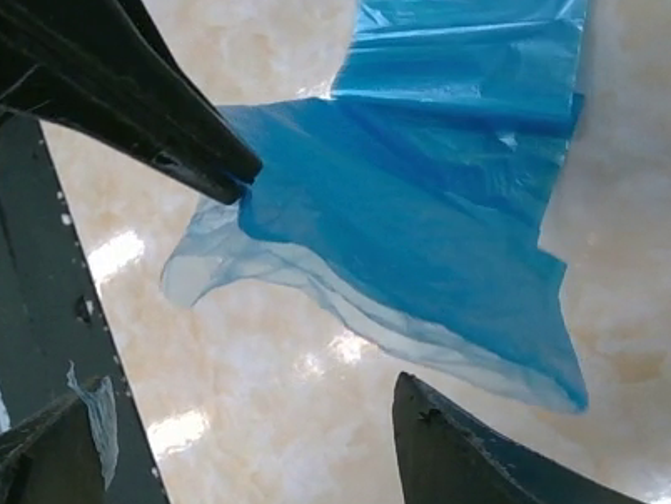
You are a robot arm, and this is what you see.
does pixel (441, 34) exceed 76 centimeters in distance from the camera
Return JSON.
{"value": false}
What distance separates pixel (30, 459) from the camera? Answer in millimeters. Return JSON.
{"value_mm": 89}
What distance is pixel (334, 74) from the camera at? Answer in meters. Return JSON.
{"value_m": 0.368}
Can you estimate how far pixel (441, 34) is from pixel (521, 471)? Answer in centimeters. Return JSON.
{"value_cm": 28.7}
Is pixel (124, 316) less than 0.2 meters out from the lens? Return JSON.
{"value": false}
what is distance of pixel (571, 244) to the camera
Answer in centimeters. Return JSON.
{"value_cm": 31.3}
